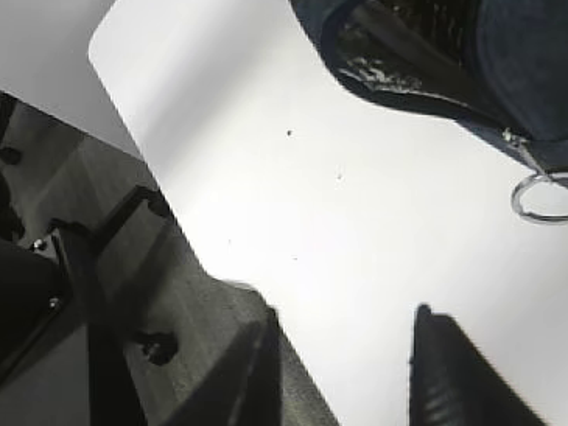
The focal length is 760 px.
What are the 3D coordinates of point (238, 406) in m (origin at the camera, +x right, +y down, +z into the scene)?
(-0.005, 0.022, 0.089)

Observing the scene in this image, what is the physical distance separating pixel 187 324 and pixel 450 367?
6.569ft

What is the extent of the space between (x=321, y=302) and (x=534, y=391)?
0.450 ft

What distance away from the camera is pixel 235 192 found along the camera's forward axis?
50.7 centimetres

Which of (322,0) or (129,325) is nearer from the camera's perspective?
(322,0)

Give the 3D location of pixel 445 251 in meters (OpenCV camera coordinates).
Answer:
(0.077, 0.018, 0.357)

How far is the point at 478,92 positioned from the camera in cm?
20.0

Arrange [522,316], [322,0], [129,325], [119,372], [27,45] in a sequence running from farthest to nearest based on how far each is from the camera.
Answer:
[129,325] → [27,45] → [119,372] → [522,316] → [322,0]

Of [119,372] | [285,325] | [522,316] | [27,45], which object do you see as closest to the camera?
[522,316]

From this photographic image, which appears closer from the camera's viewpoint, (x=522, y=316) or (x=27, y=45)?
(x=522, y=316)

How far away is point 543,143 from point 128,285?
225.1 centimetres

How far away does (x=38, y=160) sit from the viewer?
325.3 centimetres

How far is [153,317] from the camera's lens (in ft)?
7.219

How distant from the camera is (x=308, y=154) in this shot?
0.465m

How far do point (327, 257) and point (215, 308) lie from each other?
1.606m

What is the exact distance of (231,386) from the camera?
9.4cm

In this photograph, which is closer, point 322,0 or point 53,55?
point 322,0

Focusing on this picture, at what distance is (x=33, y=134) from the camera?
341.0cm

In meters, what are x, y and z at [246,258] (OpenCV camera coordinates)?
(-0.023, 0.028, 0.470)

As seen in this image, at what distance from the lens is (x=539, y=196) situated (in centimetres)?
32.8

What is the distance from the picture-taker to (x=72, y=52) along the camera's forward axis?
0.852 metres

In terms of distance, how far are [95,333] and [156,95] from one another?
21.0 centimetres

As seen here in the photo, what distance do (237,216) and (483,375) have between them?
0.405m
